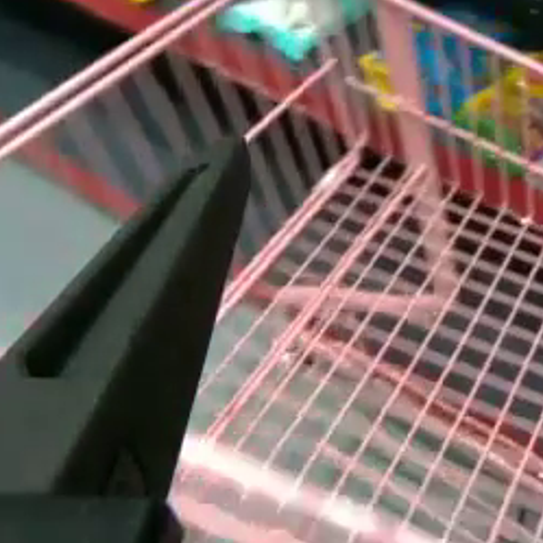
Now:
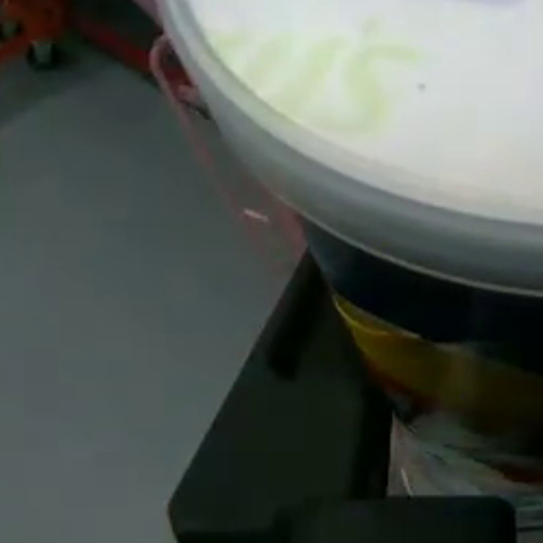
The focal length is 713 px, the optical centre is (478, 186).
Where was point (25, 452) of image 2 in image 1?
out of view
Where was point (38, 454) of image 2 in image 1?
out of view
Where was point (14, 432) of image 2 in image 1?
out of view
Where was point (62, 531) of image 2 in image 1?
out of view
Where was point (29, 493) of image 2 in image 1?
out of view
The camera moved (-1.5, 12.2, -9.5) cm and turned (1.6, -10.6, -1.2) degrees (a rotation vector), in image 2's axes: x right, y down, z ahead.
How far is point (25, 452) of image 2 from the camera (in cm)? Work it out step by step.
Same point in image 1: out of view, so can't triangulate
Depth by eye ≈ 106.0 cm
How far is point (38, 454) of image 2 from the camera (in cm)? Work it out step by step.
Same point in image 1: out of view, so can't triangulate
Depth by eye ≈ 105.7 cm
